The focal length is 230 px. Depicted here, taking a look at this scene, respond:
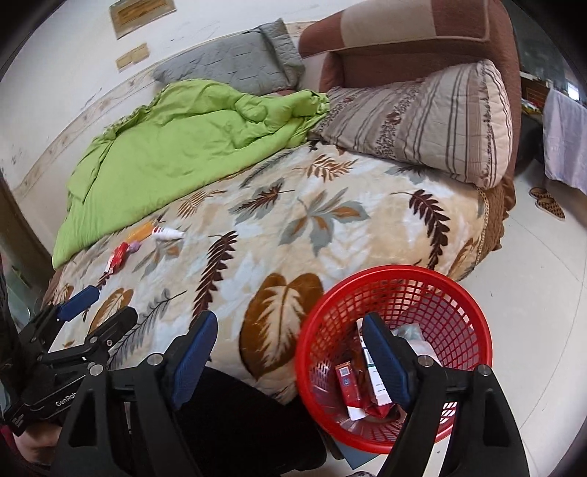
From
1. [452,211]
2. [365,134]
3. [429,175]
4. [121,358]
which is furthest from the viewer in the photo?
[365,134]

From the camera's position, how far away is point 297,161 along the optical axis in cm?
56.3

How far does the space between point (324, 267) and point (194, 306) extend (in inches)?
7.53

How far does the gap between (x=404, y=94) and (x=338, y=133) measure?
232 millimetres

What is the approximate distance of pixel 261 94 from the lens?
799mm

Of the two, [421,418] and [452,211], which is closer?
[421,418]

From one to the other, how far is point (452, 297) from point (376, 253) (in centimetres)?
11.9

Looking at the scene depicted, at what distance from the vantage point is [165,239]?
45.9 cm

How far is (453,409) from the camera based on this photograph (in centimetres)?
13.4

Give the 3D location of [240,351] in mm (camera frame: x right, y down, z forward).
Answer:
(-60, 120, 253)

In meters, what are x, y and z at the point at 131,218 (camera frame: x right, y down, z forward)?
(-0.531, -0.119, 0.613)

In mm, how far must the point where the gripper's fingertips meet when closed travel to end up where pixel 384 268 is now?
165

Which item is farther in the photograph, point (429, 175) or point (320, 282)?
point (429, 175)

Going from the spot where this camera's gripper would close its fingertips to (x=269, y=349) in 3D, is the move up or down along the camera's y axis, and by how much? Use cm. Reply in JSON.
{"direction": "down", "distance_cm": 8.0}

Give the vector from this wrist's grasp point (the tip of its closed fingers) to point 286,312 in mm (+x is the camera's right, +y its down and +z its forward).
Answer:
(-5, 35, 139)

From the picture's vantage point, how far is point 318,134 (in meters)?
0.629

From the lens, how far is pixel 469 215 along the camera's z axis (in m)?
0.301

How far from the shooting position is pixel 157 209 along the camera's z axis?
631 mm

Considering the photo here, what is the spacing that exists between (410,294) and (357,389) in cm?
14.6

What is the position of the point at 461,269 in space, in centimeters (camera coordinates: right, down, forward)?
(36.6, 3.3, 37.7)

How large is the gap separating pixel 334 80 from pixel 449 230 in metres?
0.824

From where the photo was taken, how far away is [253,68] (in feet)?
2.360

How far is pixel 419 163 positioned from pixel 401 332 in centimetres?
34.0

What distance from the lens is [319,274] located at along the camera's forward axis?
11.38 inches

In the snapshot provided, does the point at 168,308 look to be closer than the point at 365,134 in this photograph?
Yes

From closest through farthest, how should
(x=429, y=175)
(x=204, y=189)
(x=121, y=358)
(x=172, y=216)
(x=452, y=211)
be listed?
(x=121, y=358)
(x=452, y=211)
(x=429, y=175)
(x=172, y=216)
(x=204, y=189)

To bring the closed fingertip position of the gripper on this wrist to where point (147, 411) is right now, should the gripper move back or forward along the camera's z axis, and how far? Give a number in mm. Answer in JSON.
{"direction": "back", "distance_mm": 83}
